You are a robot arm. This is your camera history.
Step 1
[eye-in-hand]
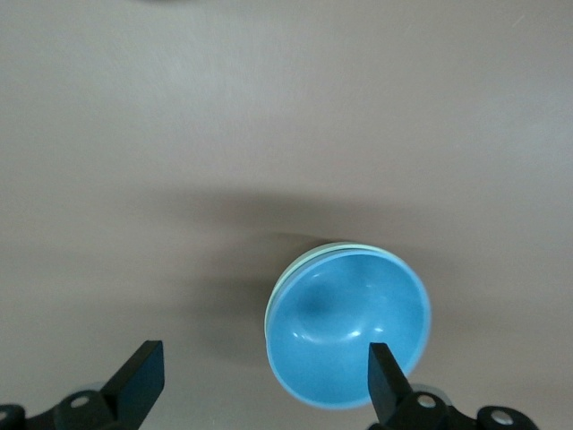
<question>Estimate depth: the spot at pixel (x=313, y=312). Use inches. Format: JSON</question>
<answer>{"answer_in": 12.9}</answer>
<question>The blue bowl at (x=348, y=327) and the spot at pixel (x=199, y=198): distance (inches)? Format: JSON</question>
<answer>{"answer_in": 7.3}</answer>
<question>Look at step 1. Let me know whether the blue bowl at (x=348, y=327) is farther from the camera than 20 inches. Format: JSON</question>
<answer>{"answer": false}</answer>
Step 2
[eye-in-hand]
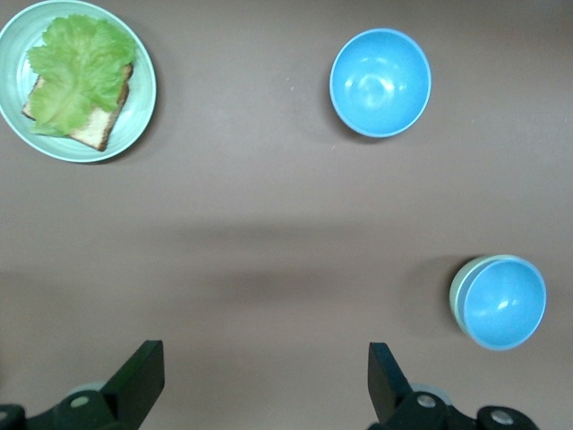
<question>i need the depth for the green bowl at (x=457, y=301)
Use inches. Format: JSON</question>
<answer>{"answer_in": 20.2}</answer>
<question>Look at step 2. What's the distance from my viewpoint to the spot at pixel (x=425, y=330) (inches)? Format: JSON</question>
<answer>{"answer_in": 22.2}</answer>
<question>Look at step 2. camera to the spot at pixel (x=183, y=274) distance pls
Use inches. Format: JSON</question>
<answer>{"answer_in": 20.2}</answer>
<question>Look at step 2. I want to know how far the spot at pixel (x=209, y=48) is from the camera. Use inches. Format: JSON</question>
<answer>{"answer_in": 18.5}</answer>
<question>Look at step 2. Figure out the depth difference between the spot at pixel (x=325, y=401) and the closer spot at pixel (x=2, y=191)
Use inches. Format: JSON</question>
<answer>{"answer_in": 3.6}</answer>
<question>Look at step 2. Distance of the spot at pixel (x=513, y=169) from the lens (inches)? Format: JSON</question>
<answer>{"answer_in": 21.0}</answer>
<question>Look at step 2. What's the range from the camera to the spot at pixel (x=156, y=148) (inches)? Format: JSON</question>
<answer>{"answer_in": 19.0}</answer>
